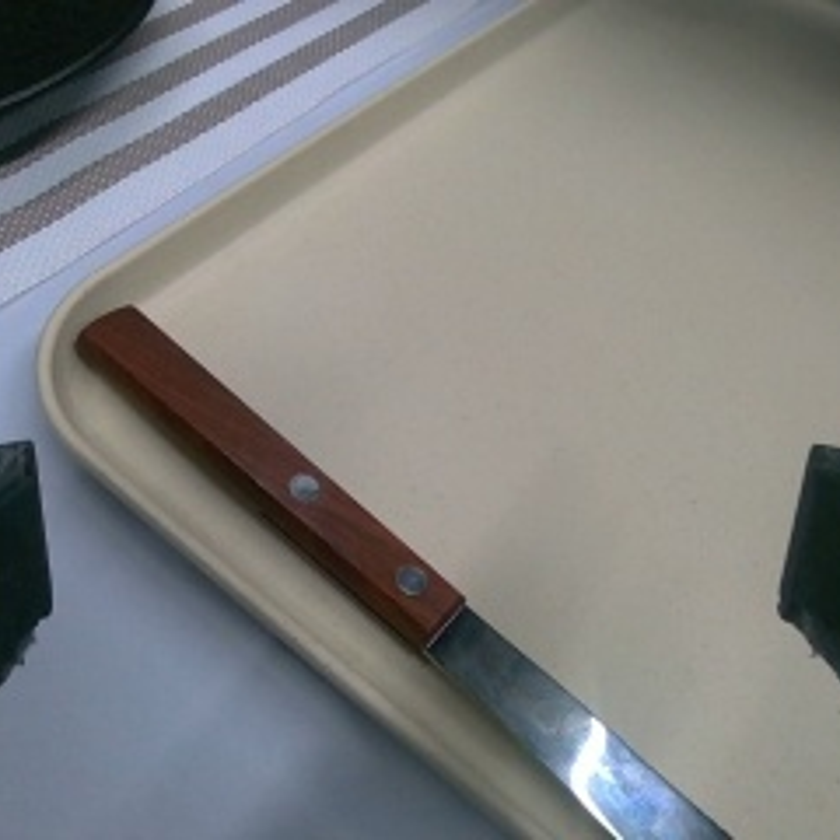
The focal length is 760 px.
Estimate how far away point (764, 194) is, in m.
0.246
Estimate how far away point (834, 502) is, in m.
0.081
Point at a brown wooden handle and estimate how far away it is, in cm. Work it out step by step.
Pixel: (127, 348)
Edges: (94, 319), (444, 627)
Size in the image = sqrt((444 - 94)^2 + (627 - 319)^2) = 466 px
Physical size: about 9.9 cm
Depth = focal length * physical size / size in the image = 760 * 9.9 / 466 = 16.1 cm
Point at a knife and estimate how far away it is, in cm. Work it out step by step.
Pixel: (348, 544)
Edges: (377, 614), (424, 562)
Size in the image = sqrt((424 - 377)^2 + (614 - 562)^2) = 70 px
Physical size: about 1.3 cm
Depth = focal length * physical size / size in the image = 760 * 1.3 / 70 = 14.1 cm
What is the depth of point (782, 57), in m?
0.301
